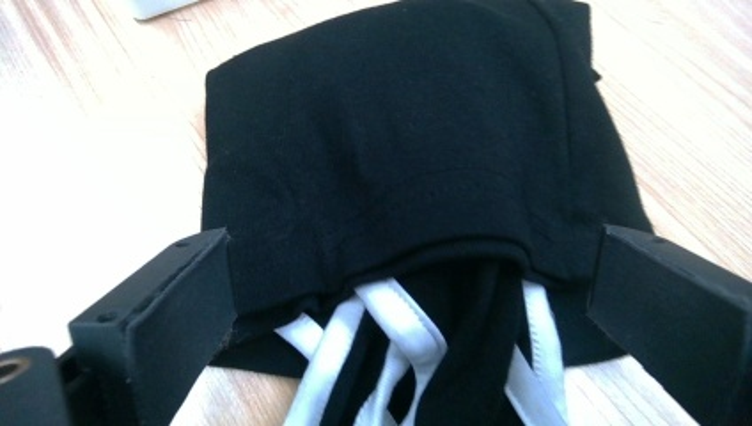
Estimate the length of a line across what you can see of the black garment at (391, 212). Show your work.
True size ≈ 14.9 cm
Edge pixels: (204, 216), (640, 209)
Apparent size = sqrt((640 - 204)^2 + (216 - 209)^2) = 436 px
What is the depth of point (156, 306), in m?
0.059
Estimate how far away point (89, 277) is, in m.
0.130
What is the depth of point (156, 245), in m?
0.136
